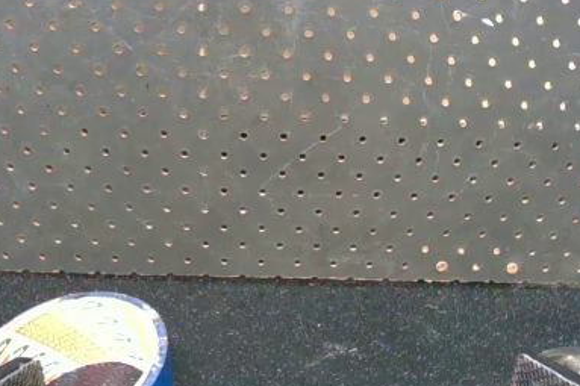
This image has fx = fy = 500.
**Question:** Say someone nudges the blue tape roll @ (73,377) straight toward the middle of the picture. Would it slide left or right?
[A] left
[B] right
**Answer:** B

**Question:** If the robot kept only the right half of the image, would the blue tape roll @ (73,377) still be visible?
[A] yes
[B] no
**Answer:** B

